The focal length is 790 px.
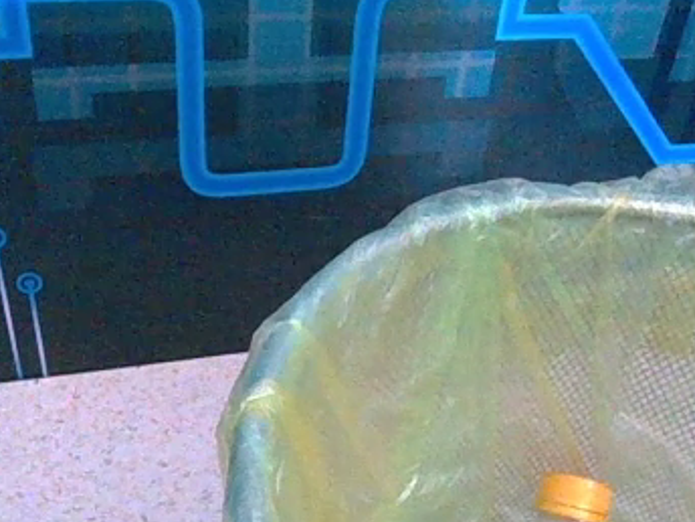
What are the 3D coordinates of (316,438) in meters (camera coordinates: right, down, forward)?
(-0.009, 0.052, 0.227)

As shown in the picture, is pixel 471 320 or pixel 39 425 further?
pixel 39 425

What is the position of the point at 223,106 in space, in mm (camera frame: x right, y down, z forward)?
(-82, -101, 516)

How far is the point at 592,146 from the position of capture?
0.627m

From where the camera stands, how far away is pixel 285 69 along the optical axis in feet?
1.695

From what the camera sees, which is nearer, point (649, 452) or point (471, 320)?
point (471, 320)

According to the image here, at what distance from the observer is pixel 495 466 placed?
0.344 m

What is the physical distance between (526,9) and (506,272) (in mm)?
318

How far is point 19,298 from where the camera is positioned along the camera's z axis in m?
0.541

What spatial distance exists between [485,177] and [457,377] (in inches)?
13.02

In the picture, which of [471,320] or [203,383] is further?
[203,383]

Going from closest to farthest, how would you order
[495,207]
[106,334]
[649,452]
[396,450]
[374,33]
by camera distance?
[495,207] < [396,450] < [649,452] < [374,33] < [106,334]

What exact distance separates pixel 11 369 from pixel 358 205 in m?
0.288

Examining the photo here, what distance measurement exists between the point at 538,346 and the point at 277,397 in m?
0.154

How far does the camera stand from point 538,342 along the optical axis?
31.3 cm

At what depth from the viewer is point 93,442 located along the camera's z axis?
53.3 centimetres

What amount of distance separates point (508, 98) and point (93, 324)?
0.345 metres

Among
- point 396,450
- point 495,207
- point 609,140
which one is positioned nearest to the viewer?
point 495,207

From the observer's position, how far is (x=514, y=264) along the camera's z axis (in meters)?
0.287

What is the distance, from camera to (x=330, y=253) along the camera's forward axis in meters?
0.604

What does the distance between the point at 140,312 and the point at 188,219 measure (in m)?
0.084

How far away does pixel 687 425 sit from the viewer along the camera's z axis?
32.6cm

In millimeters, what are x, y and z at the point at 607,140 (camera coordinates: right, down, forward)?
(200, -93, 629)
